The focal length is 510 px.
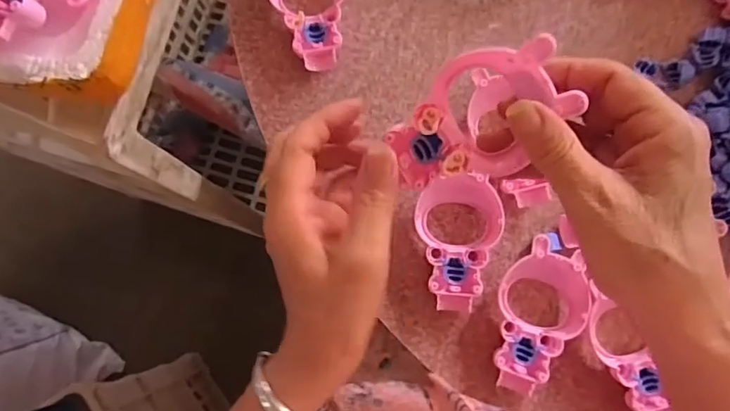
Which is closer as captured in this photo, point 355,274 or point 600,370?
point 355,274

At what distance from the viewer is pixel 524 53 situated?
228mm

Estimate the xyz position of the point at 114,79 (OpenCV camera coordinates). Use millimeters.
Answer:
(-135, -68, 276)

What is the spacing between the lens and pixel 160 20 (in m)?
0.311

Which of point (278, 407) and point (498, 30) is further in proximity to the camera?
point (498, 30)

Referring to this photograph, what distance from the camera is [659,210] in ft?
0.684

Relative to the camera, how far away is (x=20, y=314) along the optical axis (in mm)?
997

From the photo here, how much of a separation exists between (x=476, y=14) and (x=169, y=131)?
93.2cm

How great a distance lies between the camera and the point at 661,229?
0.680 ft

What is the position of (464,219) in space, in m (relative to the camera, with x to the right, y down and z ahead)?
(0.073, 0.011, 0.377)

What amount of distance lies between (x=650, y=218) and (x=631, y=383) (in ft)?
0.605

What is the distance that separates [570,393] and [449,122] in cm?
22.2

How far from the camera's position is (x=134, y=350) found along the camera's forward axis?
1159 mm

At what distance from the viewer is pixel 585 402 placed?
35.6 centimetres

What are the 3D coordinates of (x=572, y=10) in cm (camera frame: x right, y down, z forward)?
(16.4, -15.3, 40.3)

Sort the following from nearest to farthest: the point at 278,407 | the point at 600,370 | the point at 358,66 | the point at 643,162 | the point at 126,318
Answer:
the point at 643,162, the point at 278,407, the point at 600,370, the point at 358,66, the point at 126,318

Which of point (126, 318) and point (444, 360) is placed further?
point (126, 318)

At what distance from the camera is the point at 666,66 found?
39.2 centimetres

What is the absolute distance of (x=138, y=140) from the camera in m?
0.321

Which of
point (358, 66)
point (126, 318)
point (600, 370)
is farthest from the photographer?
point (126, 318)

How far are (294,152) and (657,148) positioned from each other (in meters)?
0.163

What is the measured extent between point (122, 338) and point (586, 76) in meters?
1.164

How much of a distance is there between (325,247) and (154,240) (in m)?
1.018
